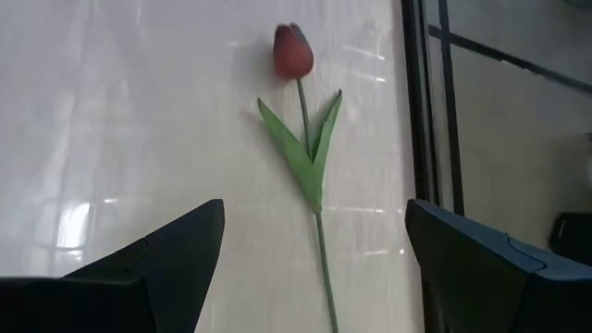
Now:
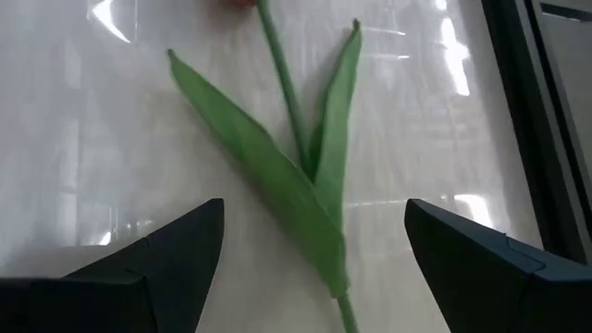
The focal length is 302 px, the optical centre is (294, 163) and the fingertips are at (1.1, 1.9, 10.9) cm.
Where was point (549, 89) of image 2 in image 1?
[431, 135]
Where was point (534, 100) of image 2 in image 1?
[422, 139]
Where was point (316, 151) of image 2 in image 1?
[317, 152]
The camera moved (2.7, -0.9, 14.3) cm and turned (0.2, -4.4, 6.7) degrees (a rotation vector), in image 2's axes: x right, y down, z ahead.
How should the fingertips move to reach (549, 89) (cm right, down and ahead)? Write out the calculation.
Same point in image 1: (431, 135)
Lens distortion: small
With the camera's turn undone = (431, 135) rotated by (-0.2, 4.4, -6.7) degrees = (456, 117)
Shift in x = 456 − 549 = -93 px
Pixels from centre = 456 − 294 = 162 px
Depth = (focal length × move right − pixels from centre × move ahead) / shift = (302 × 2.7 − 162 × 14.3) / (-93) = (815.4 − 2316.6) / (-93) = -1501.2 / (-93) = 16.1 cm
Right of the camera ≈ 13.8 cm
Down from the camera ≈ -4.0 cm
Offset = (right, down, depth) − fingertips = (13.8, -4.0, 16.1) − (1.1, 1.9, 10.9) = (12.7, -5.9, 5.2) cm
Between the fingers? no
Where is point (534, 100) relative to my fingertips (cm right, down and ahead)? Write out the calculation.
Same point in image 1: (422, 139)
Lens distortion: small
With the camera's turn undone = (422, 139) rotated by (-0.2, 4.4, -6.7) degrees = (446, 123)
Shift in x = 446 − 534 = -88 px
Pixels from centre = 446 − 294 = 152 px
Depth = (focal length × move right − pixels from centre × move ahead) / shift = (302 × 2.7 − 152 × 14.3) / (-88) = (815.4 − 2173.6) / (-88) = -1358.2 / (-88) = 15.4 cm
Right of the camera ≈ 12.4 cm
Down from the camera ≈ -3.3 cm
Offset = (right, down, depth) − fingertips = (12.4, -3.3, 15.4) − (1.1, 1.9, 10.9) = (11.3, -5.2, 4.5) cm
Between the fingers? no
